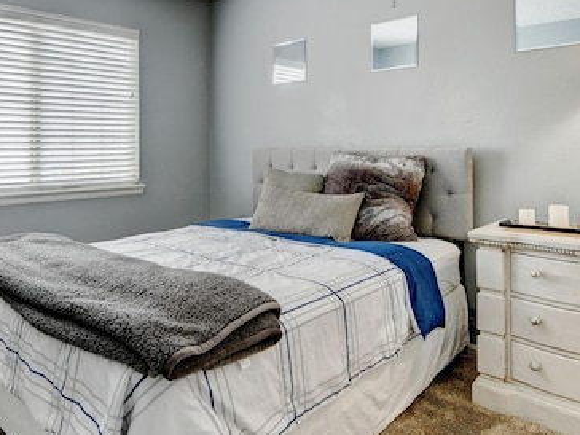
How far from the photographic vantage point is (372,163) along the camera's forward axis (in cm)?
300

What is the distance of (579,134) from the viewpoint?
8.68ft

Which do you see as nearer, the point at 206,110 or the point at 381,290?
the point at 381,290

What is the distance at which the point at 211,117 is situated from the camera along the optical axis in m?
4.36

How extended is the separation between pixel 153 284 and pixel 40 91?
2.27m

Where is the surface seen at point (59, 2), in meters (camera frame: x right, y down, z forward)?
(-1.61, -1.50, 3.20)

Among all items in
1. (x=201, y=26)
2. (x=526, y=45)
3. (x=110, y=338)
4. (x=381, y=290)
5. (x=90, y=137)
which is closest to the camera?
(x=110, y=338)

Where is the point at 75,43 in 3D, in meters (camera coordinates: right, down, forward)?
(-1.54, -1.25, 3.34)

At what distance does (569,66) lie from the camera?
263 centimetres

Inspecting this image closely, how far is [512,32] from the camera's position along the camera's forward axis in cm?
278

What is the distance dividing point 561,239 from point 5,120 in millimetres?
3130

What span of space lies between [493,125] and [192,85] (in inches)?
95.5

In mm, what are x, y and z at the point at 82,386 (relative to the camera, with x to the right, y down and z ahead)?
(-597, 479, 1415)

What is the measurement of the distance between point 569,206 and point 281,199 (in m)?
1.46

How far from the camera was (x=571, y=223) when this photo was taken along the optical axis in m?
2.70

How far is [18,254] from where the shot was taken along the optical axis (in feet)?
6.53

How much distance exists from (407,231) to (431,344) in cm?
58

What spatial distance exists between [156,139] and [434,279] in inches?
96.7

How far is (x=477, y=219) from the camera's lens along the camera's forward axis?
3.01m

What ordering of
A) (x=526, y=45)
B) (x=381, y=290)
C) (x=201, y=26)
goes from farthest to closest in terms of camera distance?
(x=201, y=26) > (x=526, y=45) > (x=381, y=290)

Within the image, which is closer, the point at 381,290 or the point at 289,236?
the point at 381,290

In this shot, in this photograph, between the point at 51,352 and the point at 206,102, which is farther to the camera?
the point at 206,102

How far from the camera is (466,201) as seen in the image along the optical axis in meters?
2.91
